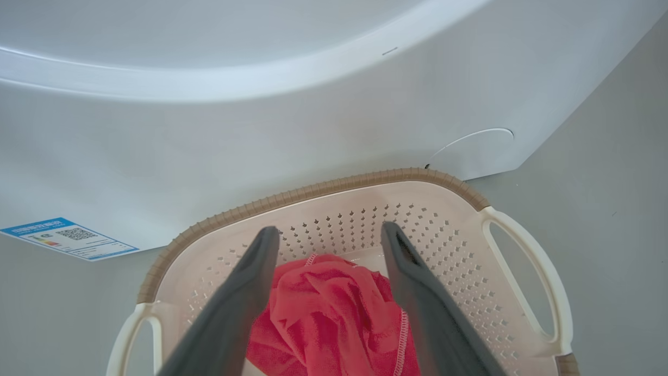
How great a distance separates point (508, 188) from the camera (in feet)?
1.161

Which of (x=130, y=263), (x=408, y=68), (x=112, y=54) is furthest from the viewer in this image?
(x=130, y=263)

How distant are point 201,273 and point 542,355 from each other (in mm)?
261

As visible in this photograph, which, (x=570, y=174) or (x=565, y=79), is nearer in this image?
(x=565, y=79)

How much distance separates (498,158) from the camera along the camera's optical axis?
296 millimetres

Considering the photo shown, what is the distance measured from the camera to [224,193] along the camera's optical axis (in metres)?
0.219

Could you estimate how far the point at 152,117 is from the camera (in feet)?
0.468

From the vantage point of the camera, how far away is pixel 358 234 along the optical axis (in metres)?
0.271

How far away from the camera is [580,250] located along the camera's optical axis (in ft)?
1.028

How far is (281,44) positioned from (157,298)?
200 millimetres

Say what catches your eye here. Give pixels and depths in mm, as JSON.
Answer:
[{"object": "blue label", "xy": [66, 238], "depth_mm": 217}]

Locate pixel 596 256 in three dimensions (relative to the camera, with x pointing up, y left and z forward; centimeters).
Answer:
(-8.4, -32.2, 30.9)

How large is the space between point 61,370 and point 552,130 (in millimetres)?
601

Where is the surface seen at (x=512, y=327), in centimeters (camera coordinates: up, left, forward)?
(-10.5, -13.4, 19.5)

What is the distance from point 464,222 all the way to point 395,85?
0.127 meters

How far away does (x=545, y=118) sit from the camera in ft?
0.798

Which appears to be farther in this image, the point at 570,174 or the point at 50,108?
the point at 570,174

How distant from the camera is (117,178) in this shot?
0.170 m
